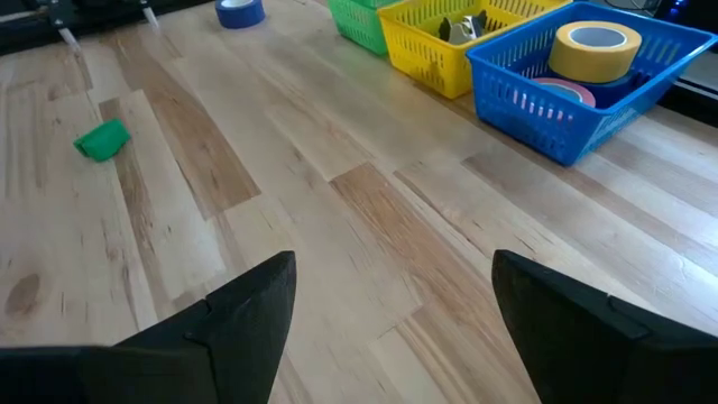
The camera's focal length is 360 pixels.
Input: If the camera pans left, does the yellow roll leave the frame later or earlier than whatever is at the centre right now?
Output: earlier
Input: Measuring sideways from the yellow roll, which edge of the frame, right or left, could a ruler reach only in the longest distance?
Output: left
